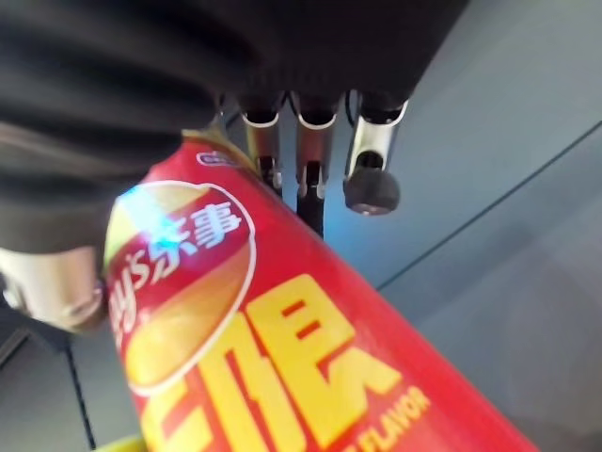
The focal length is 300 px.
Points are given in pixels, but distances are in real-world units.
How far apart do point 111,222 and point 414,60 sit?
96 millimetres

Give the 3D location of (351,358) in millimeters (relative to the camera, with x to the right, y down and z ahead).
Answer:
(14, 25, 63)

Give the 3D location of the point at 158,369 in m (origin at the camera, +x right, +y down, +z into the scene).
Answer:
(-0.030, 0.030, 0.070)

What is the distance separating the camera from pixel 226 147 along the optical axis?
0.123m

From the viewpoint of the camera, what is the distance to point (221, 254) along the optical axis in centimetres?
8.1

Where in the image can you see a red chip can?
[283, 358]

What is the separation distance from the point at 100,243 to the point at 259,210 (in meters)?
0.043

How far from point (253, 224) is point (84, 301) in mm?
52

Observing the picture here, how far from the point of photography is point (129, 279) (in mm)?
86

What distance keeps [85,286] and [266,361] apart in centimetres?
5.5

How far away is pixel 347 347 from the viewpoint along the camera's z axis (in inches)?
2.55

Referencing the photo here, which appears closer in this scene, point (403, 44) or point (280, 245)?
point (403, 44)

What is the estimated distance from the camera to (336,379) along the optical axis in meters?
0.061

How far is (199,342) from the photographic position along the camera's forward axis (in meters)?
0.069

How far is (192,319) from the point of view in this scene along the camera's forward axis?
0.072 meters

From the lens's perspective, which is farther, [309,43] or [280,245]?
[280,245]

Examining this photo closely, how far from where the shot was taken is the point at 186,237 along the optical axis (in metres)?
0.086
